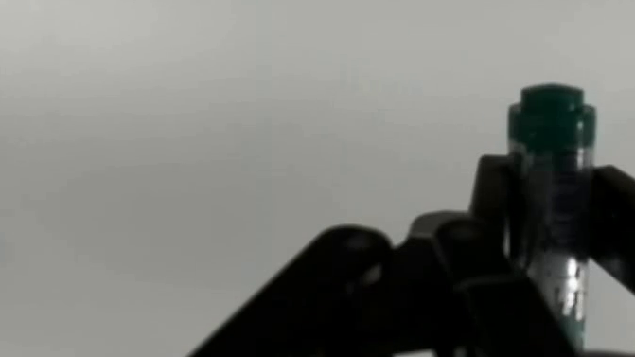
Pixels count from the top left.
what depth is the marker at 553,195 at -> 14.7 centimetres.
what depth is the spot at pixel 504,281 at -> 10.3 centimetres.
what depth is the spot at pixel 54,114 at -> 35.3 centimetres.
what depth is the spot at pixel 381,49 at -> 32.0 centimetres.
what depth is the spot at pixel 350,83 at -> 32.2 centimetres.
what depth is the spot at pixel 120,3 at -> 35.1 centimetres.
